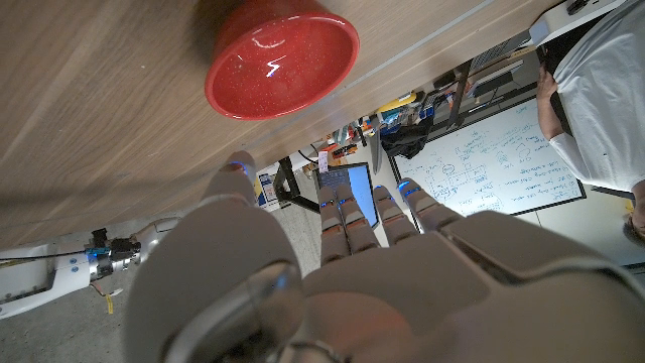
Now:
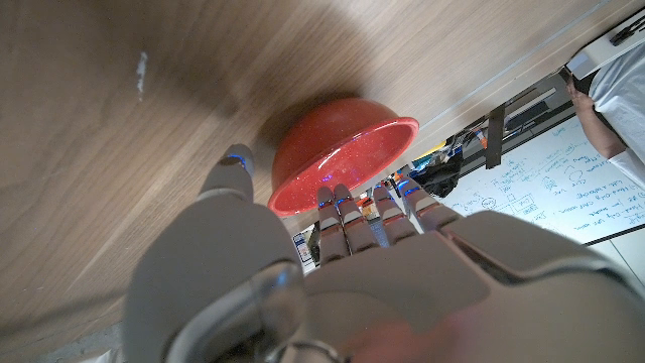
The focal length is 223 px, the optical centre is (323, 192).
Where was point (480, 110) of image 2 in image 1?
[444, 61]
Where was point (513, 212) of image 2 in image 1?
[467, 179]
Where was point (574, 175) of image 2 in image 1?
[523, 153]
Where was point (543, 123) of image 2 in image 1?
[510, 99]
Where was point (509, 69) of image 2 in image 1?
[470, 14]
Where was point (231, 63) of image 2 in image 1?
out of view
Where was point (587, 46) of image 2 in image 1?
[547, 12]
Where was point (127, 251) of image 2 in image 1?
[61, 135]
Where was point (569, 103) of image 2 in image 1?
[535, 84]
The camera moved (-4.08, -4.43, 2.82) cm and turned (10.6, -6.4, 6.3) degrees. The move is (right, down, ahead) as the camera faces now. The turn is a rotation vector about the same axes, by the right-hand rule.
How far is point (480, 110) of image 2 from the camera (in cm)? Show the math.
Match in image 1: (444, 61)
Lens distortion: small, but non-square pixels can throw off triangulation
Depth ~ 51.4 cm
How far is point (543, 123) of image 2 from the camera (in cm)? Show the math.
Match in image 1: (510, 99)
Lens distortion: small, but non-square pixels can throw off triangulation
Depth ~ 164.8 cm
